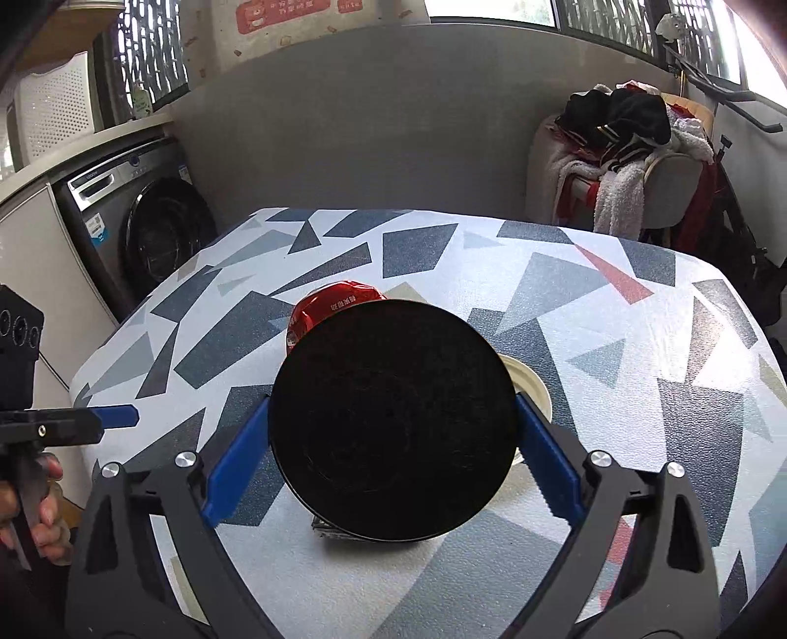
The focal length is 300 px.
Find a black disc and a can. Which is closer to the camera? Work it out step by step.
Black disc: at (392, 413), depth ≈ 11.9 cm
Can: at (337, 296), depth ≈ 23.4 cm
Comparison: 11.9 < 23.4
Closer to the camera: black disc
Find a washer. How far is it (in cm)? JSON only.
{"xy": [162, 227], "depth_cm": 81.0}
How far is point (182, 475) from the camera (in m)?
0.06
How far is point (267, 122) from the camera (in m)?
0.86
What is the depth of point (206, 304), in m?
0.36
